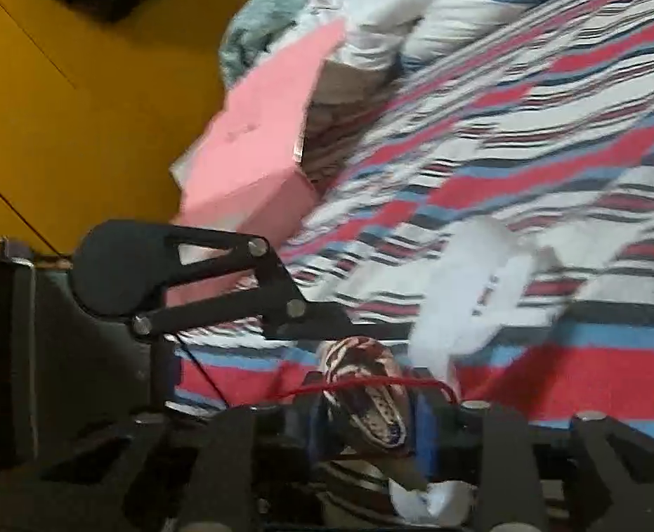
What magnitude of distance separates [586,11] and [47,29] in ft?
5.061

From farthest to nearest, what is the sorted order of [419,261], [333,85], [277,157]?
1. [333,85]
2. [277,157]
3. [419,261]

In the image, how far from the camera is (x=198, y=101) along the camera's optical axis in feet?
5.423

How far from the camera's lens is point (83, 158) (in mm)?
1431

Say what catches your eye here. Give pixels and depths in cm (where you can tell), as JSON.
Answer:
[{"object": "white handle", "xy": [473, 294]}, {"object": "pink box", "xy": [255, 153], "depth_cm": 72.1}]

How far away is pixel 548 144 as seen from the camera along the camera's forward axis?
33.0cm

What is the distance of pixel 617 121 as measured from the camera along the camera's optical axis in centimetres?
28.6

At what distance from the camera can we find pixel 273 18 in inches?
41.09

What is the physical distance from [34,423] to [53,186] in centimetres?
140.0

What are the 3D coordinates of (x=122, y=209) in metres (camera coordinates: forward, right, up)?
(1.494, -0.619, 0.169)

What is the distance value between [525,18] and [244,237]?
0.582 metres

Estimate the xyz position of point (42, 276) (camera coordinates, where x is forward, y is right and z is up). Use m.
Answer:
(0.200, -0.122, -0.004)

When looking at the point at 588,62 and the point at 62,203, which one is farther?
the point at 62,203

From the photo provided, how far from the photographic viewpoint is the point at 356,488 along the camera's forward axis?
0.780 ft

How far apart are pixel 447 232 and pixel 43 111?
4.785 feet

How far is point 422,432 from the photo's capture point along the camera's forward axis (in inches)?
3.89

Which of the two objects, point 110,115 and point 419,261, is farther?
point 110,115

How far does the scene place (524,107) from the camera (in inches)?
15.11
